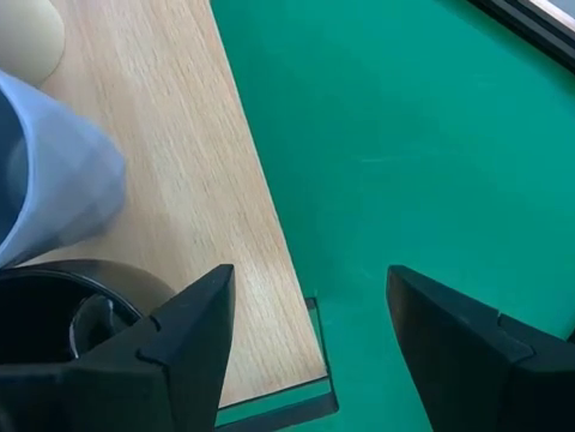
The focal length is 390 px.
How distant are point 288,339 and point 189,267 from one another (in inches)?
2.87

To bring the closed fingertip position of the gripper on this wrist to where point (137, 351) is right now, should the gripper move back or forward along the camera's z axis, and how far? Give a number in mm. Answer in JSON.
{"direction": "back", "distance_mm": 49}

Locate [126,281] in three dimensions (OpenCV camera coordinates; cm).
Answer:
(-6.9, 2.8, 16.6)

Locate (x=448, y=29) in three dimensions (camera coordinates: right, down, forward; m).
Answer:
(0.154, -0.178, 0.370)

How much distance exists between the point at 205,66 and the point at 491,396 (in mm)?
222

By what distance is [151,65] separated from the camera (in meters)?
0.233

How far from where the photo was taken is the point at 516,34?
36.8 cm

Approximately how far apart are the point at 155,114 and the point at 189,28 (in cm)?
5.6

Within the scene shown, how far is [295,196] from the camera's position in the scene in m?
0.376

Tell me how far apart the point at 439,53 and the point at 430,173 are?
4.51 inches

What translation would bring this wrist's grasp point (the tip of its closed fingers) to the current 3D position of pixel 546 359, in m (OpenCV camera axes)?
(0.031, 0.004, -0.048)

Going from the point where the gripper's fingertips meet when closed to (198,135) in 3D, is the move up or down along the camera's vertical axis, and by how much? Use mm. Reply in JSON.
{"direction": "up", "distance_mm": 67}

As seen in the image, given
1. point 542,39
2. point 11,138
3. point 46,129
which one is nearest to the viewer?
point 46,129

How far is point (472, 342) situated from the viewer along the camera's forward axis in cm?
7.2

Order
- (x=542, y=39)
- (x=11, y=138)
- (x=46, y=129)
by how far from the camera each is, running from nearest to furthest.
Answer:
(x=46, y=129) → (x=11, y=138) → (x=542, y=39)

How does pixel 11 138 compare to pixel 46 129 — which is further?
pixel 11 138

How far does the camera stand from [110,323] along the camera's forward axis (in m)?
0.238

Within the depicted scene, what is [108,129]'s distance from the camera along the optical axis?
234 millimetres

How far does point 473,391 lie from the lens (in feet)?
0.237

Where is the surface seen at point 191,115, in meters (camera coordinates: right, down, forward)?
(-0.058, -0.060, 0.233)

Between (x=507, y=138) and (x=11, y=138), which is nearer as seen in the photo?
(x=11, y=138)

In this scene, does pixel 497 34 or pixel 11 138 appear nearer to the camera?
pixel 11 138

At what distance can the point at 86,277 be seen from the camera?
14.6 cm

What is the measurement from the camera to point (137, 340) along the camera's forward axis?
2.50 inches

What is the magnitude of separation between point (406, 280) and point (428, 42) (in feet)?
1.122

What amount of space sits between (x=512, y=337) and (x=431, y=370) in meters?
0.025

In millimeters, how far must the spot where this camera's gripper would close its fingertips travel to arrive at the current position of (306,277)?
272
